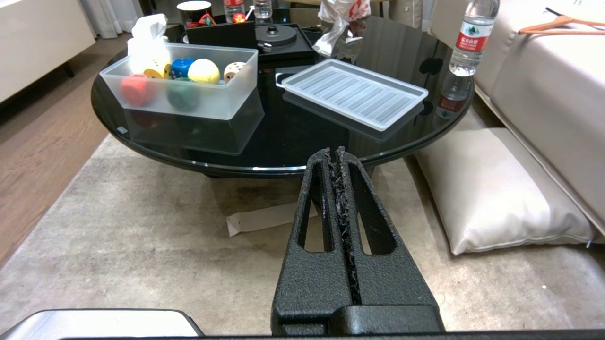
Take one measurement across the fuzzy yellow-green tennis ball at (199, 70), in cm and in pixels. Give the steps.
True size: about 6.1 cm
Endpoints: (188, 69), (219, 72)
Size in pixels = sqrt((219 - 188)^2 + (72 - 69)^2) = 31 px
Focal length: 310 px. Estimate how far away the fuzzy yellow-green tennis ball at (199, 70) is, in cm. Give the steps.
Depth = focal length * true size / size in pixels = 310 * 6.1 / 31 = 61.0 cm
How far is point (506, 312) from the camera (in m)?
0.72
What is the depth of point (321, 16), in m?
1.04
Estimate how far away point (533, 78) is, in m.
0.93
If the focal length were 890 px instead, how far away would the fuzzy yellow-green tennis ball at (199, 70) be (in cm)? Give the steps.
Depth = focal length * true size / size in pixels = 890 * 6.1 / 31 = 175.1 cm
